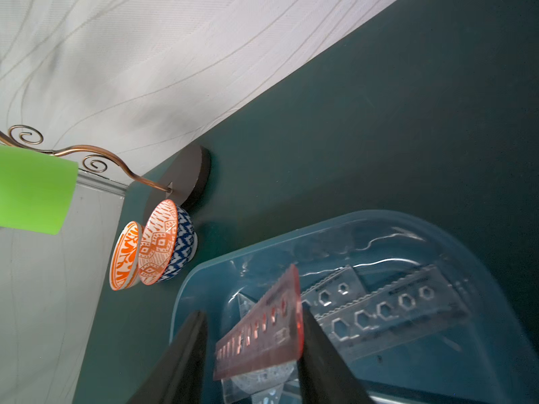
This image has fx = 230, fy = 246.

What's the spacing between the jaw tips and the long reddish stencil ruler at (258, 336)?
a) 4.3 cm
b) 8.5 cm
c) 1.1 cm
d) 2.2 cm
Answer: d
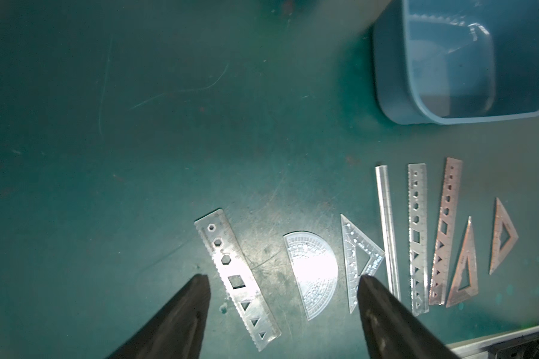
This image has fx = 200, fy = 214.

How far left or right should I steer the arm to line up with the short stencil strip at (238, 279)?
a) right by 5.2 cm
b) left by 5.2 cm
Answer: b
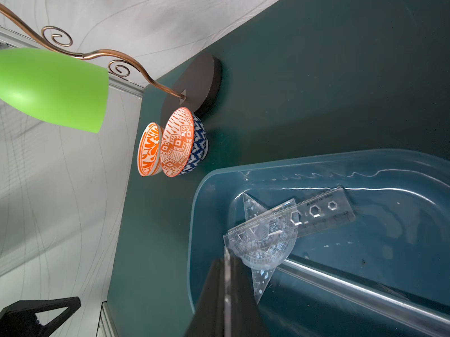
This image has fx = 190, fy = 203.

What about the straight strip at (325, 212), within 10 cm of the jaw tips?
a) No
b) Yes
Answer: a
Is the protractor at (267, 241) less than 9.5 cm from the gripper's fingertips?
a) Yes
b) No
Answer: b
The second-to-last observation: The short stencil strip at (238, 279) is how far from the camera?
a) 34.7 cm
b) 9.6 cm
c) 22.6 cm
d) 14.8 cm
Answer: c
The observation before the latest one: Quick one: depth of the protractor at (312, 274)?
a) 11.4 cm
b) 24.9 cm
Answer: b
